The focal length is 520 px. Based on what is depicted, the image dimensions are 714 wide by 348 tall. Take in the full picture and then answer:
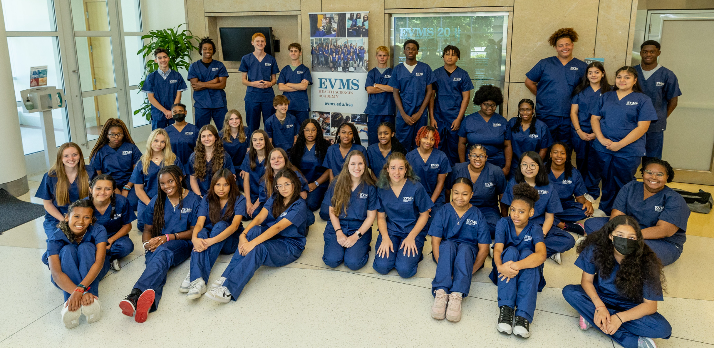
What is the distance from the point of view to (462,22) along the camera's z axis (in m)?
5.48

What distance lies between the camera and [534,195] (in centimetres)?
321

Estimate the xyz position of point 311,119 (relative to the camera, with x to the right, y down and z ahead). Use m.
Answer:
(-0.41, -0.50, 4.73)

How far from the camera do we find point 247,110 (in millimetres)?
5945

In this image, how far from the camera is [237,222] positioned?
11.5 feet

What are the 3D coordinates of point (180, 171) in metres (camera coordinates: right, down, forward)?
(-1.27, -0.02, 3.70)

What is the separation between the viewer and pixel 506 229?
10.2ft

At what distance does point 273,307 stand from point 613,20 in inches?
162

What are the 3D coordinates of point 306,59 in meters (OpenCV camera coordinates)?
(-0.60, -1.36, 6.13)

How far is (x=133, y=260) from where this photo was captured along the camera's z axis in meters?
3.63

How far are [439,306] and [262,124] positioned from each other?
4339 mm

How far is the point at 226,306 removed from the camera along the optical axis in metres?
3.01

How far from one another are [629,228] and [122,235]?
3190mm

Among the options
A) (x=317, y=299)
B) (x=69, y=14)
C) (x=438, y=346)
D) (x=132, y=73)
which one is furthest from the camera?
(x=132, y=73)

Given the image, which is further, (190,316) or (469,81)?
(469,81)

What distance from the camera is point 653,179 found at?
11.0 feet

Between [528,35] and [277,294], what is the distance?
3675 millimetres

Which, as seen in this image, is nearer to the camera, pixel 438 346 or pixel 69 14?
pixel 438 346

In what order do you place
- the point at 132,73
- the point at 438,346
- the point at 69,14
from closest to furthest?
the point at 438,346 < the point at 69,14 < the point at 132,73

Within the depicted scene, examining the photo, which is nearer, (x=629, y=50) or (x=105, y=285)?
(x=105, y=285)

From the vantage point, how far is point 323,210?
4.21 metres

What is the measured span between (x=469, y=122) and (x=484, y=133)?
0.18 metres

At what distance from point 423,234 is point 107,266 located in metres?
2.07
